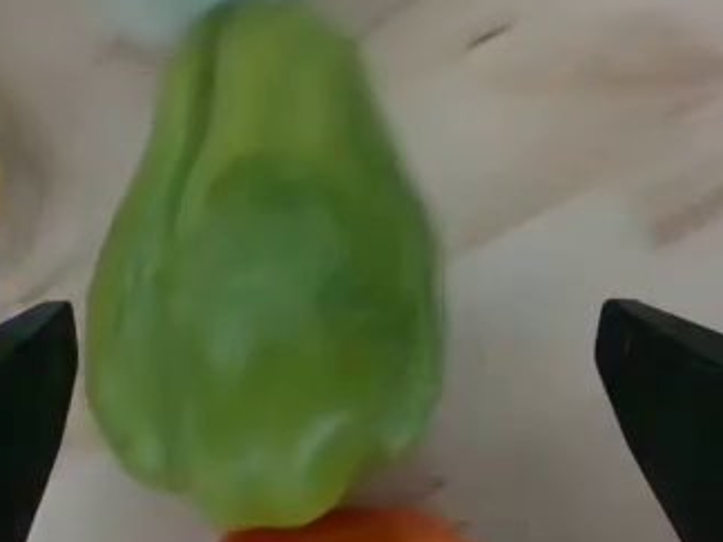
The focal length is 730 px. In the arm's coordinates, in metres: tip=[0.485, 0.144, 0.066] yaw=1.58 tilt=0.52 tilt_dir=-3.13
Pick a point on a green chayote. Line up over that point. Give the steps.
Green chayote: at (264, 282)
Spot straight below the gripper: (332, 338)
Error right in the picture ≈ -0.011 m
Error up in the picture ≈ 0.009 m
Picture right, in the arm's axes = (cos(yaw), sin(yaw)) = (cos(1.58), sin(1.58)) = (-0.009, 1.000)
Picture up, in the arm's axes = (-sin(yaw), cos(yaw)) = (-1.000, -0.009)
Move = error right × picture right + error up × picture up = -0.011 × (-0.009, 1.000) + 0.009 × (-1.000, -0.009) = (-0.009, -0.011) m
New position = tip + move = (0.485, 0.144) + (-0.009, -0.011) = (0.476, 0.133) m
Distance to move = √((-0.009)² + (-0.011)²) = 0.014 m
Lined up before the move (within 0.02 m)? 0.014 < 0.02, so yes
